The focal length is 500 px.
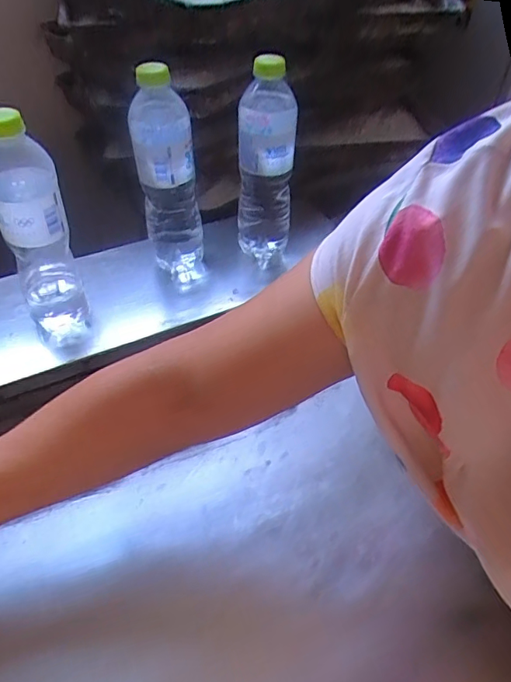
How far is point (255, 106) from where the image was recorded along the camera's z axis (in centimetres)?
55.2

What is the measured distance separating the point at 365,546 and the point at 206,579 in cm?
14.7

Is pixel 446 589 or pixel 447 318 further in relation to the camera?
pixel 446 589

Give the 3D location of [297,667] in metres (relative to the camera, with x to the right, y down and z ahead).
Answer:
(0.033, 0.258, 0.399)

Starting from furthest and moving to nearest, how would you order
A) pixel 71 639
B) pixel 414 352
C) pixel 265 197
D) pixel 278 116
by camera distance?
pixel 265 197 > pixel 278 116 > pixel 71 639 > pixel 414 352

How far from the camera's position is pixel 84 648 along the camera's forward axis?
39.3cm

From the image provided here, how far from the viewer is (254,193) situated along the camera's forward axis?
0.621 metres

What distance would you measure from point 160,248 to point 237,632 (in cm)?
42.3

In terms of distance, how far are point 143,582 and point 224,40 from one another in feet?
2.084

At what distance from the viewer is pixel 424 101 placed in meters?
0.946

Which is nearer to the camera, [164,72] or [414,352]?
[414,352]

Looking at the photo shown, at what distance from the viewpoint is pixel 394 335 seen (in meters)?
0.286

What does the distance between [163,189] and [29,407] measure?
278 millimetres

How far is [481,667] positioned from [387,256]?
0.360 meters

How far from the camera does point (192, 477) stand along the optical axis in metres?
0.504

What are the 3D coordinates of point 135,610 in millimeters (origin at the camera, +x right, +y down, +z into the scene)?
(-98, 220, 413)

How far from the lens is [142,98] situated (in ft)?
1.710

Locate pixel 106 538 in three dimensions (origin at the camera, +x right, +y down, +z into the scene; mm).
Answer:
(-138, 183, 469)

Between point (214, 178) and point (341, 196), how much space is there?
0.261 m

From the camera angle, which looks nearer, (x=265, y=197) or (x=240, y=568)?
(x=240, y=568)

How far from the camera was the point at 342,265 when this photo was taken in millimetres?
288

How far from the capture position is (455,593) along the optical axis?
1.484 ft

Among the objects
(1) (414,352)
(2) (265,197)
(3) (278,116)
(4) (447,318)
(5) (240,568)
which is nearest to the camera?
(4) (447,318)
